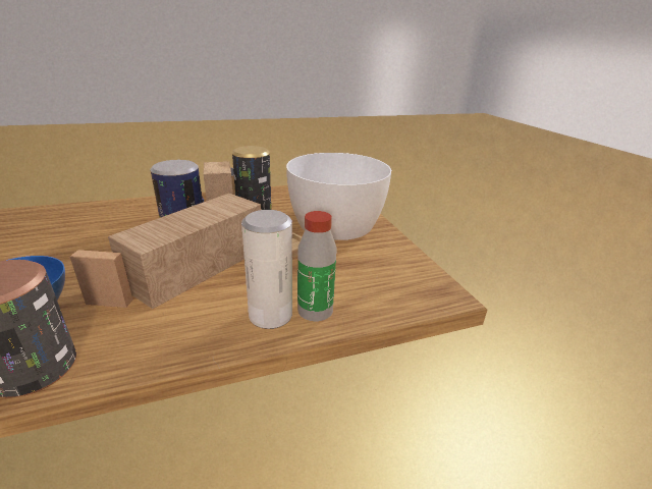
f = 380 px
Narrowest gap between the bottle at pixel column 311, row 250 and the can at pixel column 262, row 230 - 0.8 centimeters
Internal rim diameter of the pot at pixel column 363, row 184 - 17.7 centimeters
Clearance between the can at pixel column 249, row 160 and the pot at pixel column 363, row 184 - 3.8 centimeters
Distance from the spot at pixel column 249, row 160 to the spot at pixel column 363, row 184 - 20.8 centimeters
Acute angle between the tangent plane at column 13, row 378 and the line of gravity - 0 degrees
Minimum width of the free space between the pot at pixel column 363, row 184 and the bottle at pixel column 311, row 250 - 14.7 centimeters
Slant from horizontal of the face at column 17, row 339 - 90 degrees
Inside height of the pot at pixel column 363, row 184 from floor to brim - 10.5 centimeters
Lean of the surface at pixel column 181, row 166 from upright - 88 degrees
